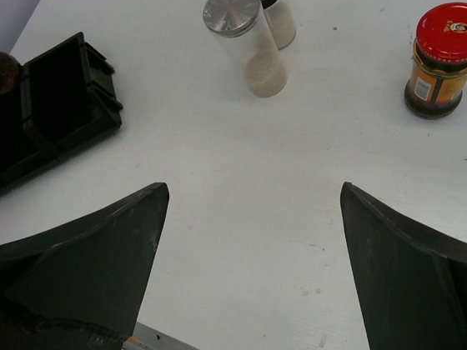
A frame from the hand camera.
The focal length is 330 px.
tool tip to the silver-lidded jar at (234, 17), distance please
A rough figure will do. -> 27 cm
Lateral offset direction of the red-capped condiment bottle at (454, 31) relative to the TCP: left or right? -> right
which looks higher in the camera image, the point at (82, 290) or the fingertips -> the fingertips
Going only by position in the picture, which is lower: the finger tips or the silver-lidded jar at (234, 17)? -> the finger tips
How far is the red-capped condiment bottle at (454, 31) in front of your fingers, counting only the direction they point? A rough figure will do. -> 20 cm
